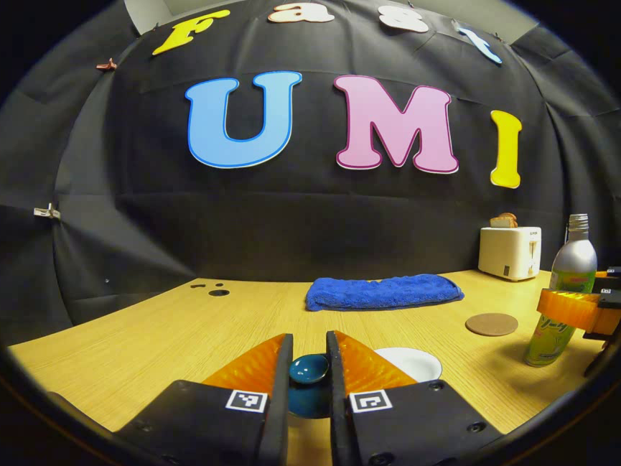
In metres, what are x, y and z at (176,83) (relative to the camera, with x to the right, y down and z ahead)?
(-0.431, -0.546, 0.494)

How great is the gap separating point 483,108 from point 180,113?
1.000 meters

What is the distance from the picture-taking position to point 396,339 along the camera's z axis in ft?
0.968

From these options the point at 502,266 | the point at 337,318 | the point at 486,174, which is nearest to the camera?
the point at 337,318

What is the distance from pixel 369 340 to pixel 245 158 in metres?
0.539

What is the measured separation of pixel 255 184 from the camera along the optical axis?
1.894 ft

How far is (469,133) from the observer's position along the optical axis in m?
0.534

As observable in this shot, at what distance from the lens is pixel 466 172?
0.562 meters

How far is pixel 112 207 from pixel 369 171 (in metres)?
0.809

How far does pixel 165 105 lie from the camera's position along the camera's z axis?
1.664 ft

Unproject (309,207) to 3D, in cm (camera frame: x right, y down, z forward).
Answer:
(-0.2, -7.6, 59.4)

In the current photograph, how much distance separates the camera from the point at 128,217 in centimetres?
57.0

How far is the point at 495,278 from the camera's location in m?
0.508

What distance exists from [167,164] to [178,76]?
0.366 m

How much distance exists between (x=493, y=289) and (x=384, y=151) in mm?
501

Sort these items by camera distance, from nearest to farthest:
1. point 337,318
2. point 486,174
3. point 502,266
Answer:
point 337,318
point 502,266
point 486,174

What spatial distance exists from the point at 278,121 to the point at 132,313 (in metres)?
0.616

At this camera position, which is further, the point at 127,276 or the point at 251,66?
the point at 127,276

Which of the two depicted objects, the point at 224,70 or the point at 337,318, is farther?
the point at 224,70

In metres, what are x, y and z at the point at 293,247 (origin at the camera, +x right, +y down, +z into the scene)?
(-0.045, 0.044, 0.621)

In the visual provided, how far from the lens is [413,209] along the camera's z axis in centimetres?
59.4

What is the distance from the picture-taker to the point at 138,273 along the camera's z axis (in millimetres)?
588

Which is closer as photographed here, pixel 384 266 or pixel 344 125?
pixel 344 125
